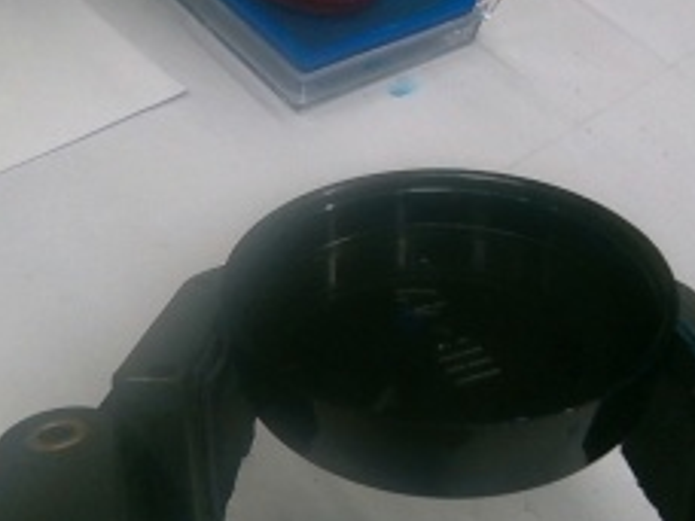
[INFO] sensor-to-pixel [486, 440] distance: 67 mm
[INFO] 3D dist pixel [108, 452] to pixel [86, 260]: 107 mm
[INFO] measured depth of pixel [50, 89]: 196 mm
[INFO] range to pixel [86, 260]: 162 mm
